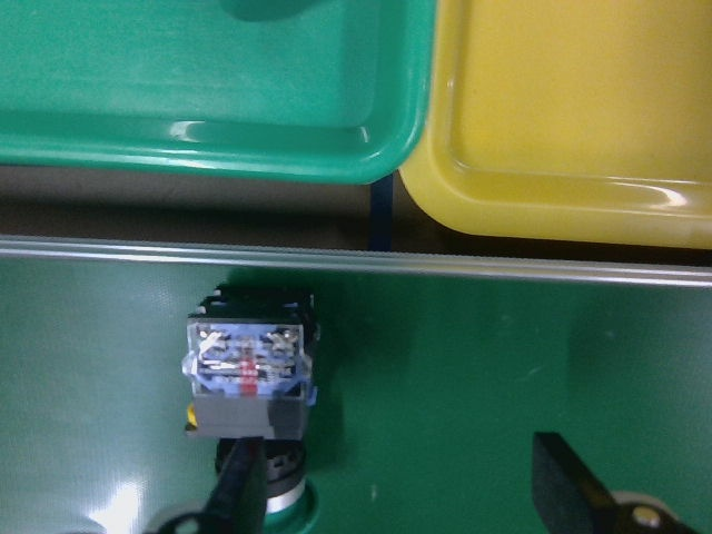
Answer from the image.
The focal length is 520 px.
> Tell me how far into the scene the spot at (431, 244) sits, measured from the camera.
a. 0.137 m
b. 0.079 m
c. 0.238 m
c
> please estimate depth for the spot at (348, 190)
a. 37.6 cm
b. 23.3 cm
b
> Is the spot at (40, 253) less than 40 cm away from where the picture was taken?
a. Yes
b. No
a
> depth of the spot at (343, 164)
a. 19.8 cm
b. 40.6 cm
a
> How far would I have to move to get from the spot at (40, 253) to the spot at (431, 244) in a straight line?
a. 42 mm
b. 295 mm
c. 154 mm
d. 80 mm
c
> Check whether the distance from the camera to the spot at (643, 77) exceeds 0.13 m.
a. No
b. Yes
b
